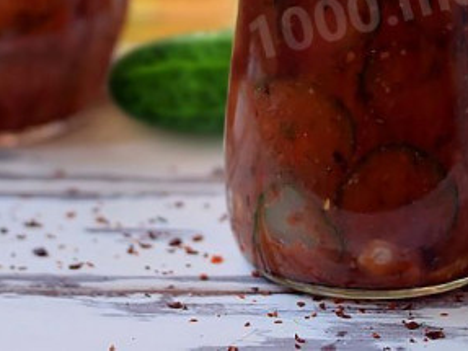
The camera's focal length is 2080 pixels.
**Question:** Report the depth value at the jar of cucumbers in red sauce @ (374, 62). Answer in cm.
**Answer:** 59.5 centimetres

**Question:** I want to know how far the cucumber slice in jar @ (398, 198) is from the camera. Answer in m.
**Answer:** 0.599 metres

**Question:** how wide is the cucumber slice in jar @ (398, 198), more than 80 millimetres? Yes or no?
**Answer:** no

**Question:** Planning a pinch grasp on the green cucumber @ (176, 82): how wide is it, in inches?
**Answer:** 1.3 inches

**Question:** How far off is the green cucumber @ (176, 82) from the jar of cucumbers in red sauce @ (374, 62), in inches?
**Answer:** 5.6 inches

